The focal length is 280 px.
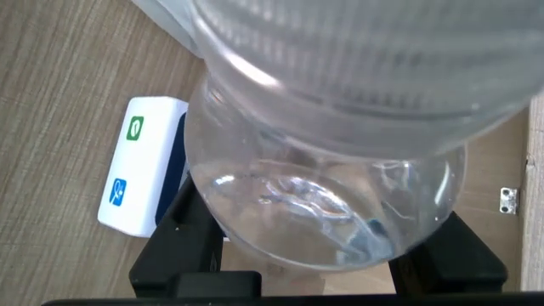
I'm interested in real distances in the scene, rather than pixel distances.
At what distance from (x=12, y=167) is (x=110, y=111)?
0.221ft

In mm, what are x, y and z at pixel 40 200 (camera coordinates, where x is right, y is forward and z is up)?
(-152, 180, -31)

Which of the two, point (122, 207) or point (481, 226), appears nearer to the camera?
point (122, 207)

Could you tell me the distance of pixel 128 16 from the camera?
0.22 meters

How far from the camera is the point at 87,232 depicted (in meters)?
0.20

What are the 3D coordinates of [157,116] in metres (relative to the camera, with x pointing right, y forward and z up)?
(-0.079, 0.191, 0.025)

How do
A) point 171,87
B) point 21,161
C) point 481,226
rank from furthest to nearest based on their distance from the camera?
point 481,226
point 171,87
point 21,161

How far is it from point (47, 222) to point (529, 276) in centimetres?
37.7

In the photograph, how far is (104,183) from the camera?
20.8 cm

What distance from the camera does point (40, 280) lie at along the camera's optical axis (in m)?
0.18

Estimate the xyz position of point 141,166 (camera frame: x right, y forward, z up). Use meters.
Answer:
(-0.089, 0.188, -0.009)

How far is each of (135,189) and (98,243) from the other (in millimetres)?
60

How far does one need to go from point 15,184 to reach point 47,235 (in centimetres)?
3.8

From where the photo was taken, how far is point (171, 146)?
0.620 ft

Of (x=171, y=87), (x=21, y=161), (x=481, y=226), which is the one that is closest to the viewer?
(x=21, y=161)

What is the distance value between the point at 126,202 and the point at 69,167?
49mm

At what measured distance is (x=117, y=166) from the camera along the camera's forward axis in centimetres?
20.2

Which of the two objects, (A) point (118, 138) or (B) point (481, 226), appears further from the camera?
(B) point (481, 226)

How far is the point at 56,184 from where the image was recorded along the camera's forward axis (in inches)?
7.33

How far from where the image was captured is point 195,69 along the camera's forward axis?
0.26 metres

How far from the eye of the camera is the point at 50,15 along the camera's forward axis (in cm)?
17.9

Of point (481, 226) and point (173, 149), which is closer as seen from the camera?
point (173, 149)
